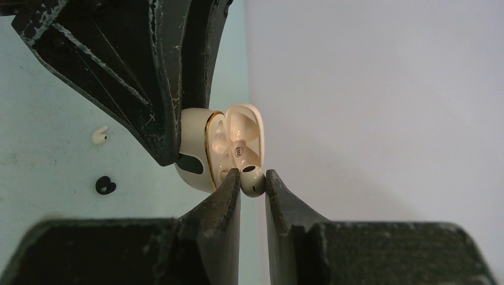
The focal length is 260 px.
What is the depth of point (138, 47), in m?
0.101
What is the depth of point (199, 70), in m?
0.134
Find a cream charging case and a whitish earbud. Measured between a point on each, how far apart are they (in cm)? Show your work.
Cream charging case: pixel (221, 136), depth ≈ 13.9 cm
Whitish earbud: pixel (252, 179), depth ≈ 13.9 cm
Difference across the image ≈ 2.9 cm
Depth difference = 13.9 − 13.9 = 0.0 cm
Total distance = √(difference across the image² + depth difference²) = √(2.9² + 0.0²) = 2.9 cm
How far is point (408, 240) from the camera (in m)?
0.032
